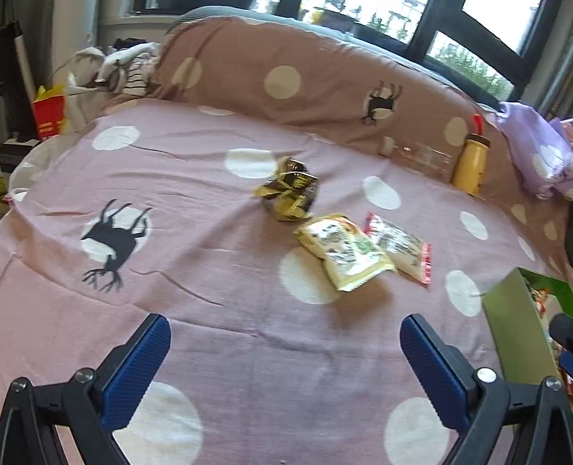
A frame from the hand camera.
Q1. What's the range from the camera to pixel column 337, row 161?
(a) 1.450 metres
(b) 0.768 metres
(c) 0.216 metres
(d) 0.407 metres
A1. d

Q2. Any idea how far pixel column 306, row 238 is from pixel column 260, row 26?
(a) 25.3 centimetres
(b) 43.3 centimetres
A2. b

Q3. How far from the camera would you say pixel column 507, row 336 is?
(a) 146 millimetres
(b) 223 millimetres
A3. b

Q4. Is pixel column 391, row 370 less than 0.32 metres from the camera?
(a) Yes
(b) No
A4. a

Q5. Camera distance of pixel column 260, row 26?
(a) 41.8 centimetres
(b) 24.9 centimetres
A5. a

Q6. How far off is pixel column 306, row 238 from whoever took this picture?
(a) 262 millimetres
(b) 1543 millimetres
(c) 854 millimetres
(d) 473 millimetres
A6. a

